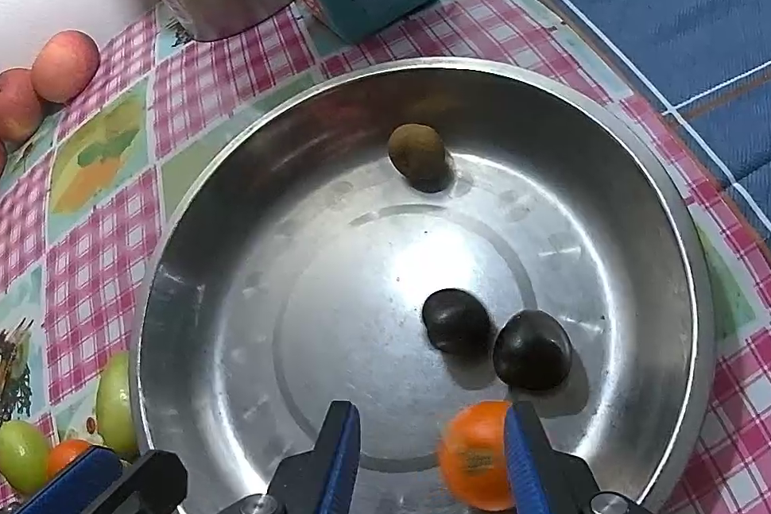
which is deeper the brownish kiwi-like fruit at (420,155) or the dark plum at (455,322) brownish kiwi-like fruit
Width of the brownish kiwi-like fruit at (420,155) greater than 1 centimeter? Yes
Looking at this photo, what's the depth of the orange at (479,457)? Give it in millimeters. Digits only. 142
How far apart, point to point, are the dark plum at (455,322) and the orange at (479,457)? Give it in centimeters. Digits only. 5.2
